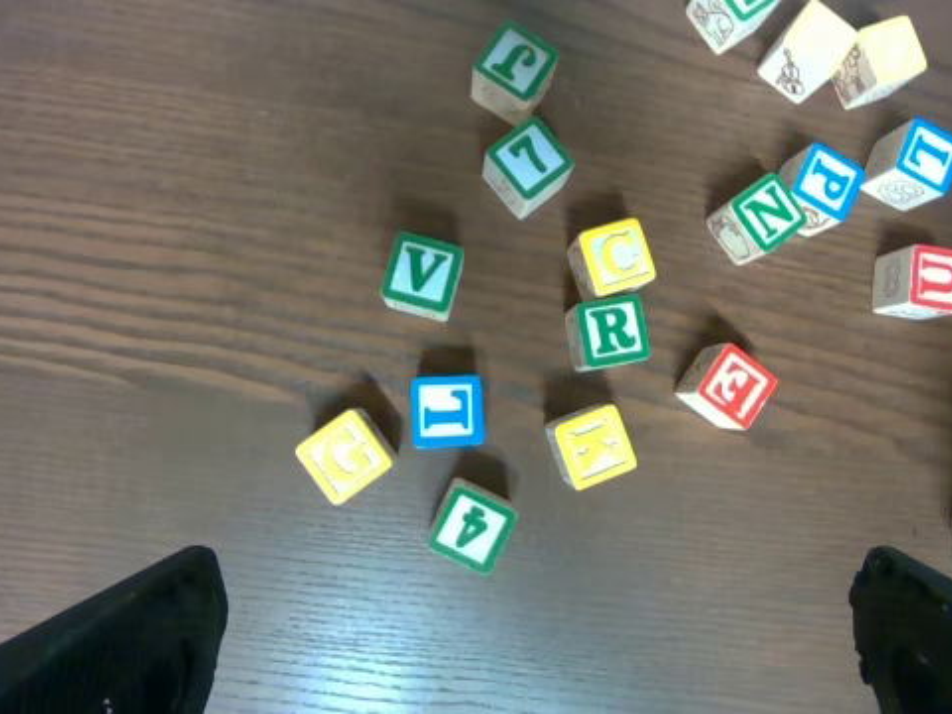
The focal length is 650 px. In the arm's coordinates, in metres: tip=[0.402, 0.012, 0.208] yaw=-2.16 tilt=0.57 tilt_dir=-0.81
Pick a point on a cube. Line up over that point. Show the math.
Cube: at (344, 455)
Spot straight below the gripper: (468, 478)
Offset right in the image: about -0.052 m
Offset up in the image: about 0.010 m
Image right, in the arm's axes = (cos(yaw), sin(yaw)) = (cos(-2.16), sin(-2.16)) = (-0.556, -0.831)
Image up, in the arm's axes = (-sin(yaw), cos(yaw)) = (0.831, -0.556)
Move = offset right * image right + offset up * image up = -0.052 * (-0.556, -0.831) + 0.010 * (0.831, -0.556) = (0.037, 0.038) m
Target = tip + move = (0.402, 0.012) + (0.037, 0.038) = (0.439, 0.050) m
Distance to move = sqrt(0.037^2 + 0.038^2) = 0.053 m
Lined up already (within 0.02 m)? 0.053 >= 0.02, so no
